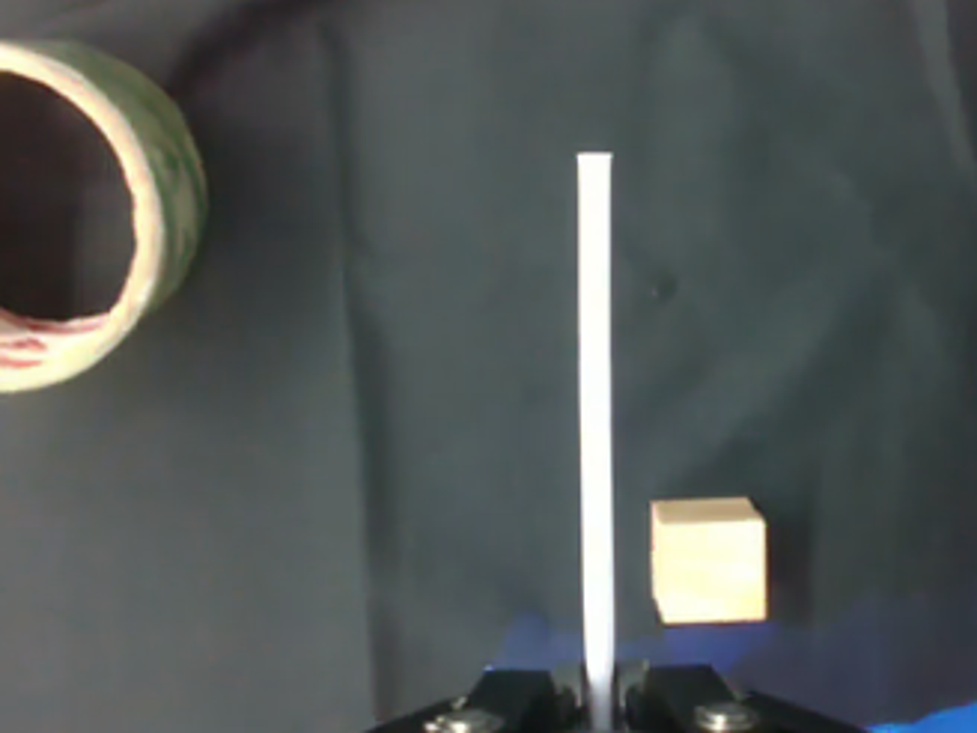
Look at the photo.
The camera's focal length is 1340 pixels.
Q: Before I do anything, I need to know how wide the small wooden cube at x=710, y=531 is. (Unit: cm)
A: The small wooden cube at x=710, y=531: about 3.3 cm.
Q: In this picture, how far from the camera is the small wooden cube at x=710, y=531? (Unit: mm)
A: Close to 388 mm.
